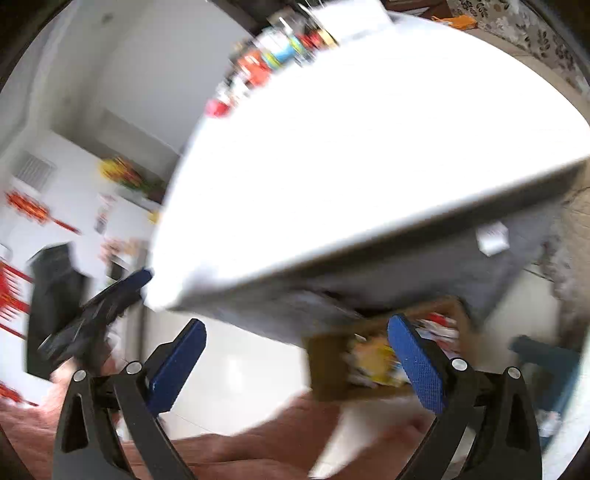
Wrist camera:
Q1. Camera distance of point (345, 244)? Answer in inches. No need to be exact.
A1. Looks like 7 inches.

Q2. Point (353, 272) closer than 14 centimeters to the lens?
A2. No.

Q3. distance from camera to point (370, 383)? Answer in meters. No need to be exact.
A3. About 0.60 meters.

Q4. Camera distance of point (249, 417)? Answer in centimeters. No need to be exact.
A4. Somewhere near 100 centimeters.

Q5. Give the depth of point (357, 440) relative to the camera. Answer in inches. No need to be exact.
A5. 27 inches or so.

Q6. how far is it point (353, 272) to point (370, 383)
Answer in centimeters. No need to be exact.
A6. Best guess: 57 centimeters.

